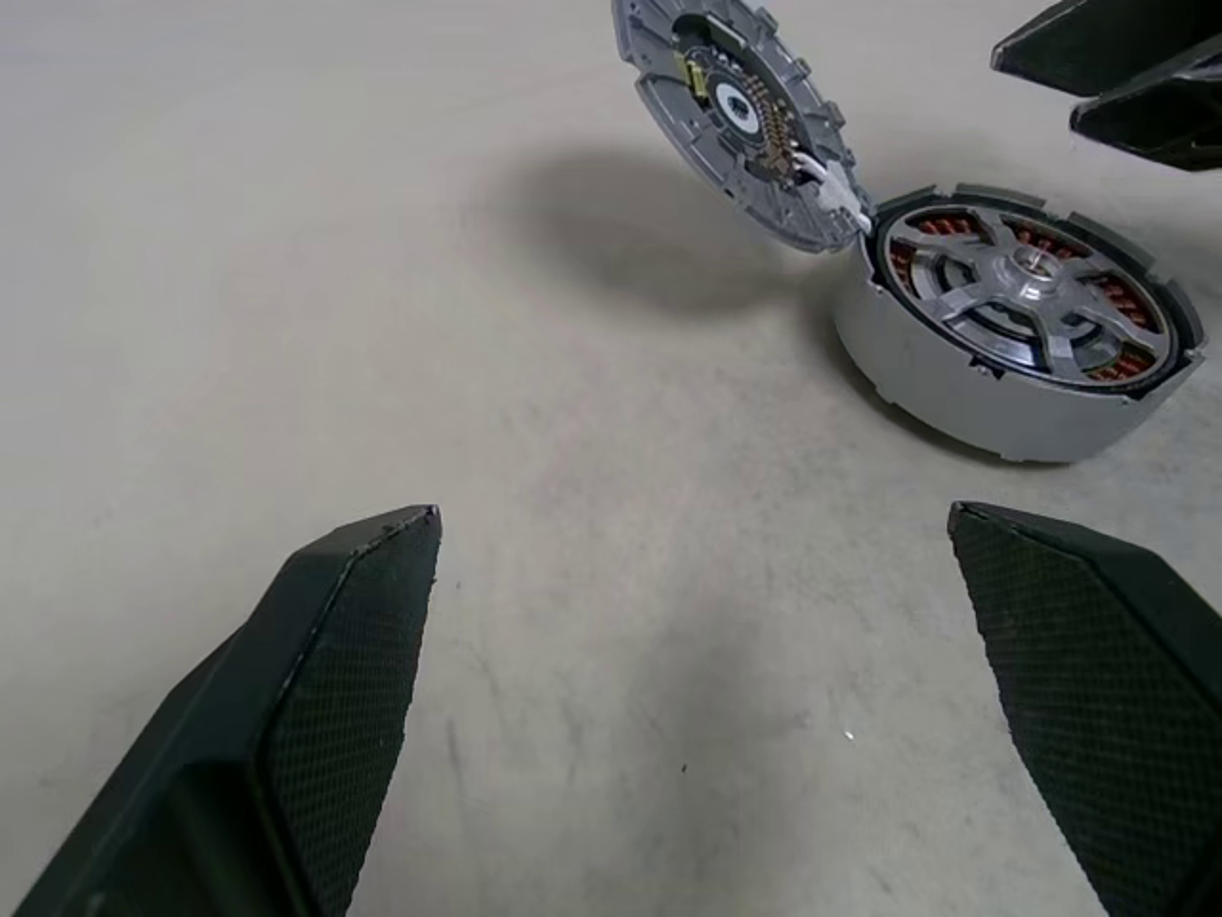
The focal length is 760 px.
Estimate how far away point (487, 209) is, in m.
0.236
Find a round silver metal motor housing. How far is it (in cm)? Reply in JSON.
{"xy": [1016, 325], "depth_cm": 18.9}
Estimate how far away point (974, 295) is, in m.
0.195
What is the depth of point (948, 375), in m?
0.180
